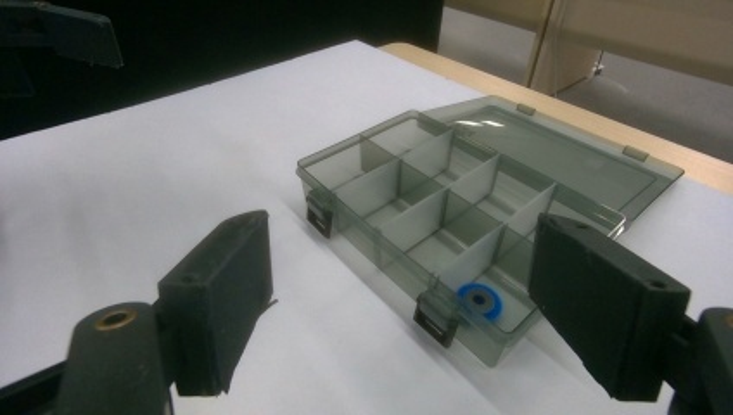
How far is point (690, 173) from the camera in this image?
0.37 meters

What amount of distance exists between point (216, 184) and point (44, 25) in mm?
165

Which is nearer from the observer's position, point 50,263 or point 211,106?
point 50,263

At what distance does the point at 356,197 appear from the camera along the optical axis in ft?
0.94

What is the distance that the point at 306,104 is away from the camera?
0.45 metres

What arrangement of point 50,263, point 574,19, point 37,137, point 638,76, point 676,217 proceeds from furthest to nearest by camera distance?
point 638,76
point 574,19
point 37,137
point 676,217
point 50,263

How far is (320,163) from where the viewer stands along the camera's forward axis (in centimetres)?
30.5

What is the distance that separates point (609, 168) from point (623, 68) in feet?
7.20

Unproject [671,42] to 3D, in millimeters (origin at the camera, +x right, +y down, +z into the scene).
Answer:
(974, -526, 1189)

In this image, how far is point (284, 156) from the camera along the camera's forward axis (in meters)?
0.37

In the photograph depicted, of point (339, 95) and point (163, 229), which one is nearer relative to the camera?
point (163, 229)

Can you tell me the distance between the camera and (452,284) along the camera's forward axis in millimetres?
231

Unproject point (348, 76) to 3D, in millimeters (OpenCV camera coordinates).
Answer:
(-24, -177, 510)

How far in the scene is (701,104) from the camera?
1740 millimetres

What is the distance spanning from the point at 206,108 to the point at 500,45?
2.37m

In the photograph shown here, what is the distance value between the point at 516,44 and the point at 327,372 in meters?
2.63

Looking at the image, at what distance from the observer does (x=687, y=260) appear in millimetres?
267

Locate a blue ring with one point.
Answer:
[479, 303]
